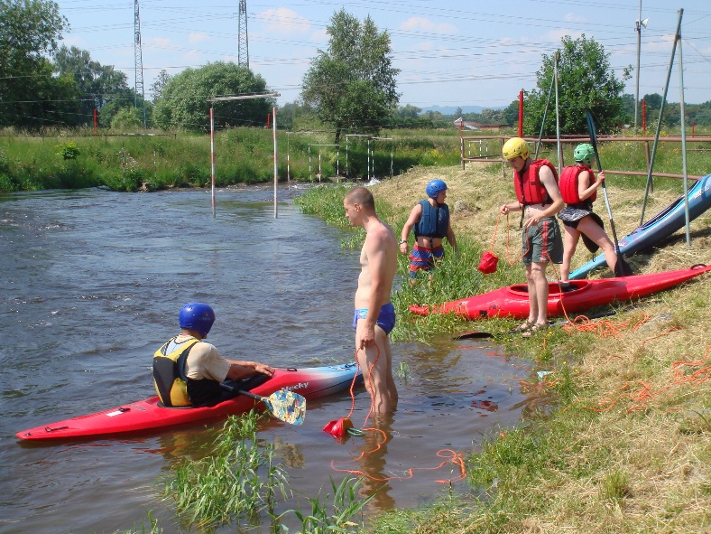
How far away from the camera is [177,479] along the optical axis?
4.45 m

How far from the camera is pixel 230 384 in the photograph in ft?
20.3

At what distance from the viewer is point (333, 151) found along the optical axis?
41.8 meters

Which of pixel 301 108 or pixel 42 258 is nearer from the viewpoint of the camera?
pixel 42 258

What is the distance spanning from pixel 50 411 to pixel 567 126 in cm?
1945

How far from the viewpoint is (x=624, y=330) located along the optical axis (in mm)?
6818

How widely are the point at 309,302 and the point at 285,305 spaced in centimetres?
39

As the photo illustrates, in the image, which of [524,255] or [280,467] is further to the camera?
[524,255]

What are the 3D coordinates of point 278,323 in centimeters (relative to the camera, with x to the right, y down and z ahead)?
(-97, 71, 932)

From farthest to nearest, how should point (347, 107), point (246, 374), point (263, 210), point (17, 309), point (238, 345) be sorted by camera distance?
point (347, 107)
point (263, 210)
point (17, 309)
point (238, 345)
point (246, 374)

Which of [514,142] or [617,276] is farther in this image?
[617,276]

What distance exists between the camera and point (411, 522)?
154 inches

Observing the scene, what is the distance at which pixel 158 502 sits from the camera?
4.48m

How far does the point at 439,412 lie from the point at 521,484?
1.84m

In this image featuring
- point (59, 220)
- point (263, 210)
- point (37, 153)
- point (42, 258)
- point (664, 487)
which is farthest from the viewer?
point (37, 153)

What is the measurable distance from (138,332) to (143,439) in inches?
141

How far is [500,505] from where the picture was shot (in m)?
3.89

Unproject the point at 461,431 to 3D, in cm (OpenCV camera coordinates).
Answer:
(78, 121, 547)

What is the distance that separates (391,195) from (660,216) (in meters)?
13.6

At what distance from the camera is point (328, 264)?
13.7 meters

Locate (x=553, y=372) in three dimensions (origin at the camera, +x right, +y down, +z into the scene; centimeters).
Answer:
(165, 88, 619)

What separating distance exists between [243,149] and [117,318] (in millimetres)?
30669

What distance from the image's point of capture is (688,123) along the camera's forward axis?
42.0 metres
